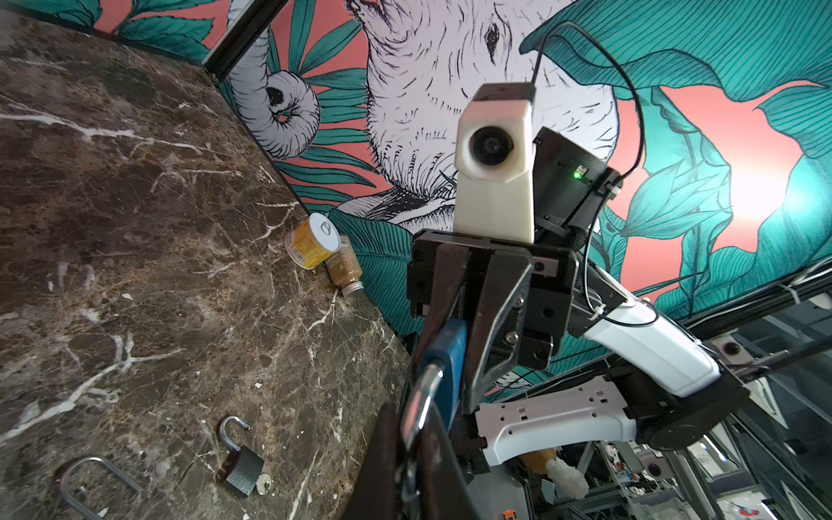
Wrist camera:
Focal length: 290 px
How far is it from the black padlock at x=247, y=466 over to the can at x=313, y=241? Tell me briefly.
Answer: 0.295 meters
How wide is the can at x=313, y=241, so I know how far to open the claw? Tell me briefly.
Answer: Around 0.092 meters across.
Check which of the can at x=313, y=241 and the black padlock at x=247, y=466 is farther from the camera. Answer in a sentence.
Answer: The can is further away.
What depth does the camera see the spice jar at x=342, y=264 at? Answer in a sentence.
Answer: It's about 0.556 meters away.
